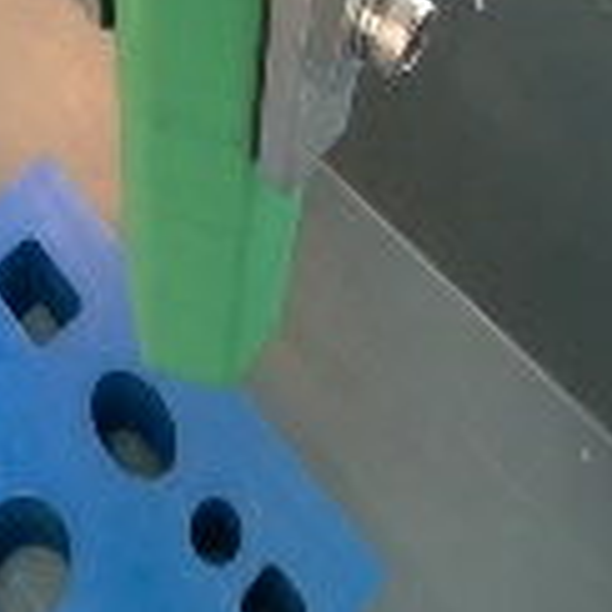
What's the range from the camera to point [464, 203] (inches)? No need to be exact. 17 in
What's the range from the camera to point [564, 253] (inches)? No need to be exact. 16 in
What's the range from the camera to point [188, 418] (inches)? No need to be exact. 14 in
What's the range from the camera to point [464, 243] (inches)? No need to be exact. 17 in
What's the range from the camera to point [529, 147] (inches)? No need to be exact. 15 in
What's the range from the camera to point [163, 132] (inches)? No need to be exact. 5 in
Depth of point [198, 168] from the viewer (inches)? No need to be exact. 6 in
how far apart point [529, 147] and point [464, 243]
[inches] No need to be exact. 3 in
